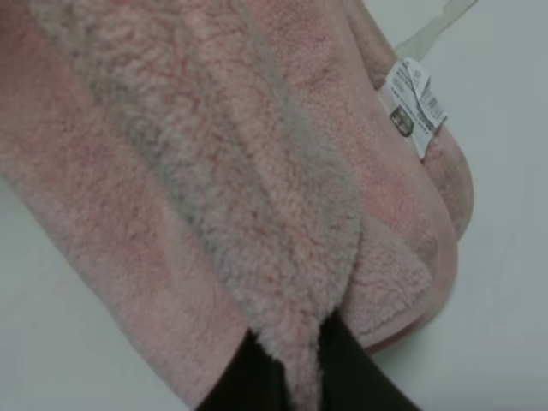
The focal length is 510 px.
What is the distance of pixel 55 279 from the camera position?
19.6 centimetres

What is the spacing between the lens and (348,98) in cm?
16.7

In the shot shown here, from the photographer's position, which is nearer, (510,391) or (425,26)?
(510,391)

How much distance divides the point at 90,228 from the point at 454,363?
14.5 centimetres

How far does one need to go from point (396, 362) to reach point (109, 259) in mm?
115

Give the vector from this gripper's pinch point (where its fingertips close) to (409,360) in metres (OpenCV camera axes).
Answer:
(0.049, 0.028, 0.083)

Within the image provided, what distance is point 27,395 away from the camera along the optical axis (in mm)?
81

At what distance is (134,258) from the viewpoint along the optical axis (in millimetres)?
166

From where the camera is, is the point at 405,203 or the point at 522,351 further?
the point at 405,203

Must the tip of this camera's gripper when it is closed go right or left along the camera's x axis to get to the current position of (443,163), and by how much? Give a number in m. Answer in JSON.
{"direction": "right", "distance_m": 0.055}

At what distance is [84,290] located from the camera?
19.7 centimetres

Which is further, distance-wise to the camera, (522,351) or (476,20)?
(476,20)

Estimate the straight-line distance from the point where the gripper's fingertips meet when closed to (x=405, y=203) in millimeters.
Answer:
67

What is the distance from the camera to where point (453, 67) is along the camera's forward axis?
0.190m

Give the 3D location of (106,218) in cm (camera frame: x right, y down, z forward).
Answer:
(-5.3, 0.3, 16.7)

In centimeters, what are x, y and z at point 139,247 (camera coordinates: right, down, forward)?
(-4.3, 1.2, 16.6)

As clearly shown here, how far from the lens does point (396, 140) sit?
0.173 m

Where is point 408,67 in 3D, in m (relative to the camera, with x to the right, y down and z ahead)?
(0.048, -0.050, 0.184)

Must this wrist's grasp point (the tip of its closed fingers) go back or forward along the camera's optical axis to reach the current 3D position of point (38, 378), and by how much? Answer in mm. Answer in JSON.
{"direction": "back", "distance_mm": 34}

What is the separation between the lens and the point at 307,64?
0.167 meters

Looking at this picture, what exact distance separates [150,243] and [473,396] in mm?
139

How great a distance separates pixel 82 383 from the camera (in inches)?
3.95

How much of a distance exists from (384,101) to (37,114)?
114 mm

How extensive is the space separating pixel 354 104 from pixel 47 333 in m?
0.142

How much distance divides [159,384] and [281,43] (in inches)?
5.22
